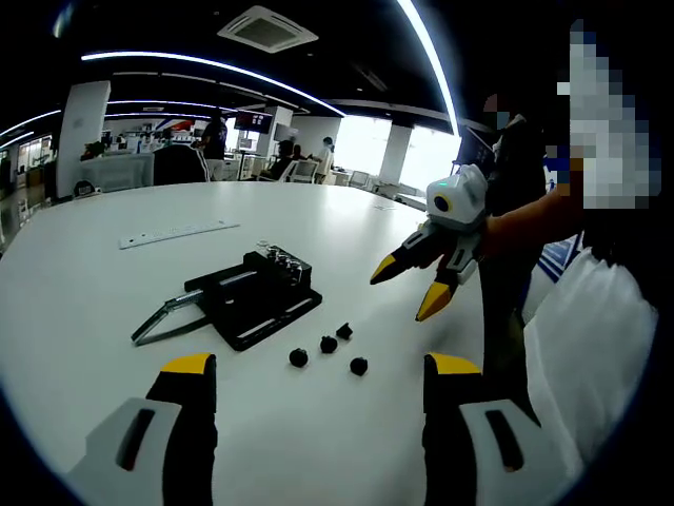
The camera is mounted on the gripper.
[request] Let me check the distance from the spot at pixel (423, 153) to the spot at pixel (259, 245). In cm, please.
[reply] Between the spot at pixel (423, 153) and the spot at pixel (259, 245), the distance is 536.3 cm.
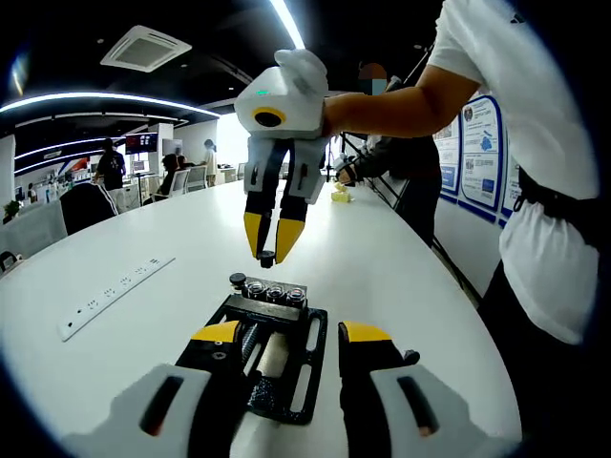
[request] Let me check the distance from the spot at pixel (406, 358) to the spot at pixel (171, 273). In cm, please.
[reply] Between the spot at pixel (406, 358) and the spot at pixel (171, 273), the distance is 37.6 cm.
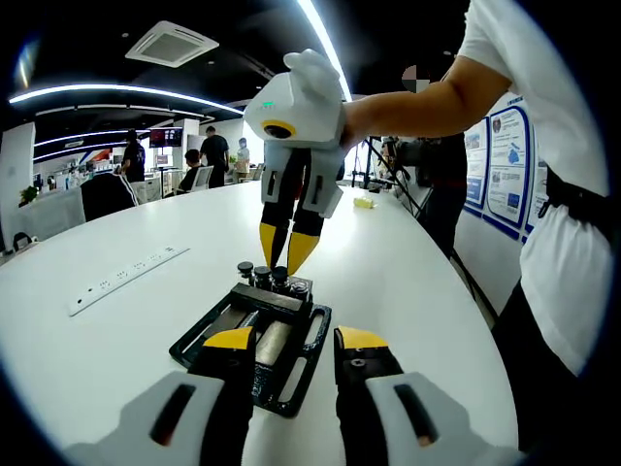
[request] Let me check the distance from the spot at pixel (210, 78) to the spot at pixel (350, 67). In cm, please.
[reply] Between the spot at pixel (210, 78) and the spot at pixel (350, 67), the distance is 292.1 cm.
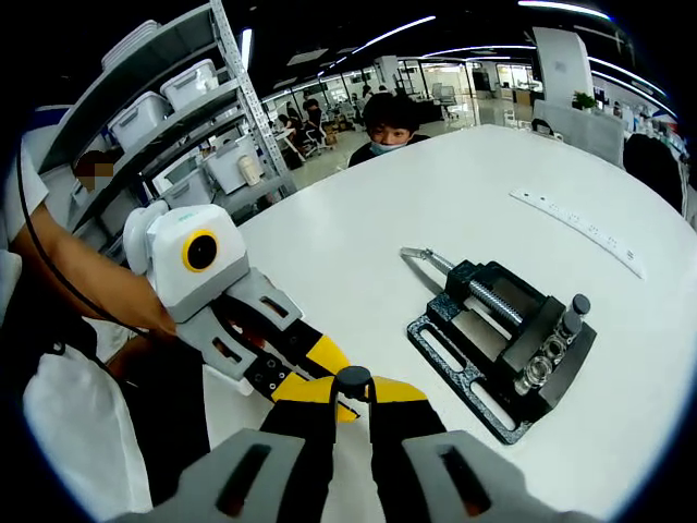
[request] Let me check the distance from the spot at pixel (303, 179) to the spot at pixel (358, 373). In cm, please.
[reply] Between the spot at pixel (303, 179) and the spot at pixel (358, 373), the distance is 332.8 cm.
